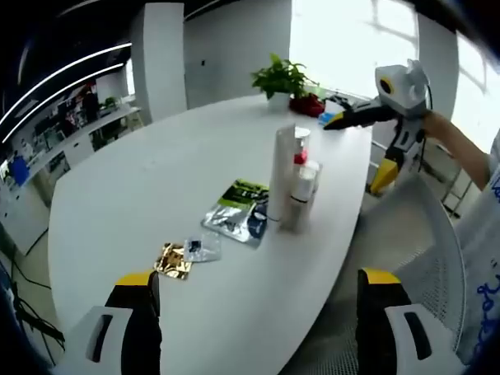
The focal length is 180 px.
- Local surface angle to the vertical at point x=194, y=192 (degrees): 90
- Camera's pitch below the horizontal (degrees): 38
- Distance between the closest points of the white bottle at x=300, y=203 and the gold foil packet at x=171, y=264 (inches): 6.6
